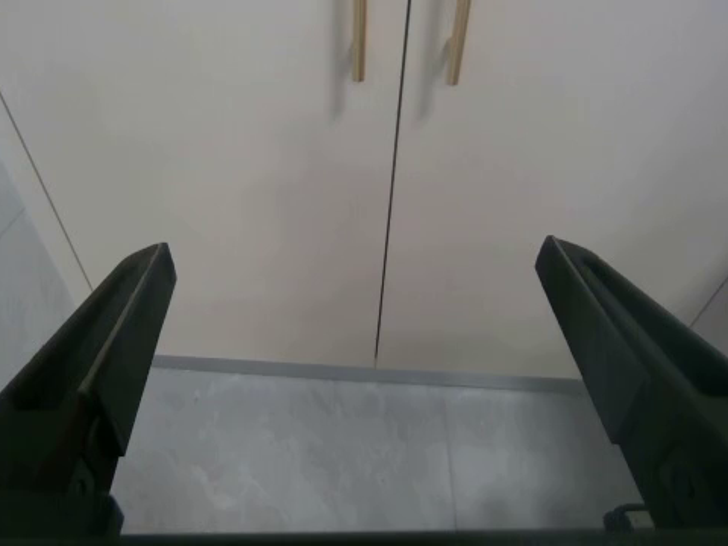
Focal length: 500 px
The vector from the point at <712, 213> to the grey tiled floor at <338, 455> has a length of 61 centimeters.
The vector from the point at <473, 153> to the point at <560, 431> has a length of 56 centimeters.
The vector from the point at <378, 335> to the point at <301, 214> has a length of 25 centimeters.
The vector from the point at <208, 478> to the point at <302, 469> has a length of 15 centimeters.
